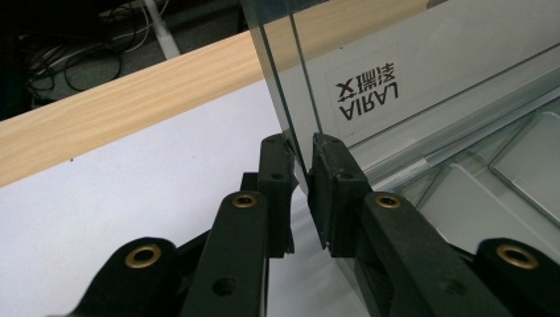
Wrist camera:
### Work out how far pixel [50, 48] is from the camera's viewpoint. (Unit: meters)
Around 1.428 m.

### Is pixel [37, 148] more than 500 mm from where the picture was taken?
No.

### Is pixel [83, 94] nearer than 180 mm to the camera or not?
No.

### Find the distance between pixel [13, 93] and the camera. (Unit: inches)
Around 43.9 in.

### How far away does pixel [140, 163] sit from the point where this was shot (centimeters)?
Around 17.1 cm.

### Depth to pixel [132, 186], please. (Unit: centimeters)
Around 16.1 cm.

